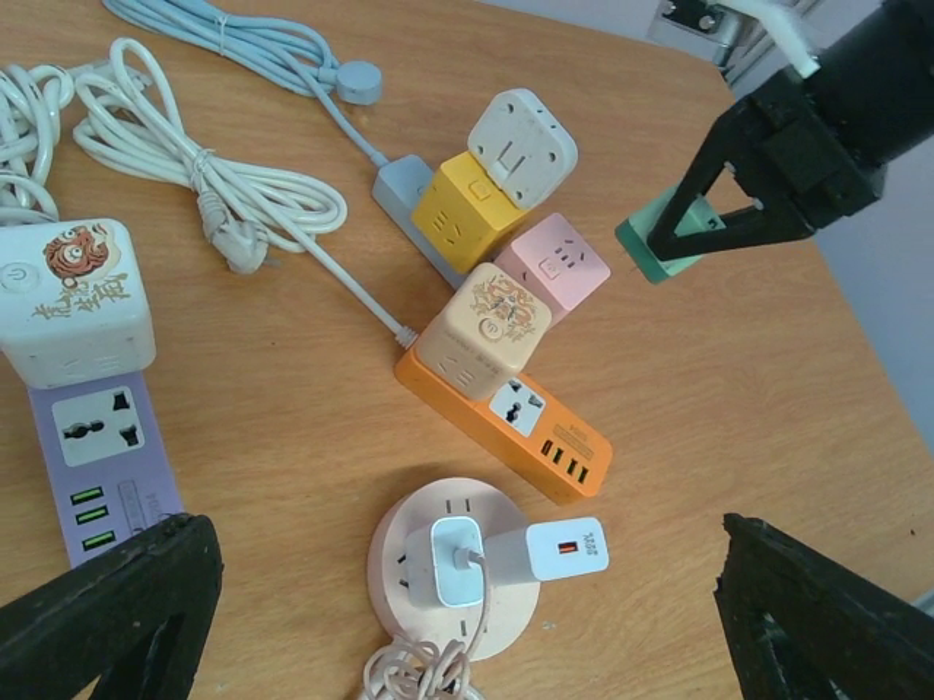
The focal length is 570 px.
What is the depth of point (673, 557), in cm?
42.4
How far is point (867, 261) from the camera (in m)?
0.708
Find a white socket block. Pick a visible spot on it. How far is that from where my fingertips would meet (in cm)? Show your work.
Where the fingertips would meet: pixel (466, 547), depth: about 9.5 cm
White socket block: pixel (76, 321), depth: about 23.7 cm
Ahead = object depth - fingertip depth = 23.7 - 9.5 = 14.2 cm
Right of the fingertips: about -16.2 cm
Down from the fingertips: about -4.4 cm
Straight-line distance = sqrt(ahead^2 + right^2 + down^2) = sqrt(14.2^2 + (-16.2)^2 + (-4.4)^2) = 22.0 cm
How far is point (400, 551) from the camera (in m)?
0.314
